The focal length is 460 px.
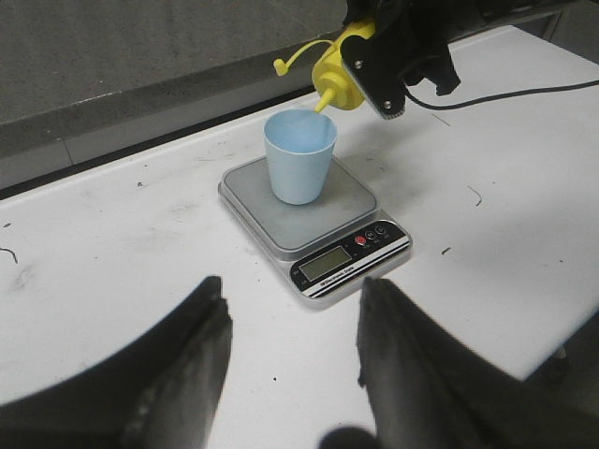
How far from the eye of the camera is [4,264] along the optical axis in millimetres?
477

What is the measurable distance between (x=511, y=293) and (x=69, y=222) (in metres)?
0.486

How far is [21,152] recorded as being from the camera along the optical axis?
1.720 ft

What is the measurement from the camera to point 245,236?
51.7 centimetres

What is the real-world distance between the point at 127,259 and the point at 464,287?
35.5cm

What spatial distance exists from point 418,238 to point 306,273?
0.495ft

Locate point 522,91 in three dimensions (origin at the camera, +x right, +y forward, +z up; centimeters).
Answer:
(36.9, 76.9, 18.7)

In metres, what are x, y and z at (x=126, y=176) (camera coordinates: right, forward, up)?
(-0.218, 0.581, 0.034)

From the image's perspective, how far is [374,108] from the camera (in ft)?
1.345

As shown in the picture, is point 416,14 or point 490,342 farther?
point 490,342

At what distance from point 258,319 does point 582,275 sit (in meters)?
0.350

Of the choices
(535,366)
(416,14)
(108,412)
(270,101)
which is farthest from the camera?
(270,101)

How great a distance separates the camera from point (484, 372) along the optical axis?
74mm

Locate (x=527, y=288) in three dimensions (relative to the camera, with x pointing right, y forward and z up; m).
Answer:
(0.237, 0.482, -0.089)

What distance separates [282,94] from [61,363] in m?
0.474

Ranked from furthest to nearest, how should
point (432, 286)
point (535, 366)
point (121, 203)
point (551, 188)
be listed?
point (551, 188)
point (121, 203)
point (432, 286)
point (535, 366)

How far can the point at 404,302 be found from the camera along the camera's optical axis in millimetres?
102

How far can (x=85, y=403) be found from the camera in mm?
63

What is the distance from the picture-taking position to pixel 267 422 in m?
0.376

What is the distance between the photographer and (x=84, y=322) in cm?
43.4

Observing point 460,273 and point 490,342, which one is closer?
point 490,342

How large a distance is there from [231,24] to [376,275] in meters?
0.368
